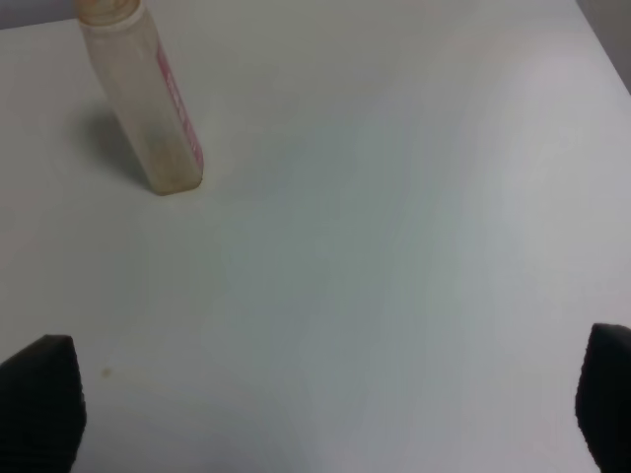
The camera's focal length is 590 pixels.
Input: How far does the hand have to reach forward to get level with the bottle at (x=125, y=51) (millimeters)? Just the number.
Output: 248
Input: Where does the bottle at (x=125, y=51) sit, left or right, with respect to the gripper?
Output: left
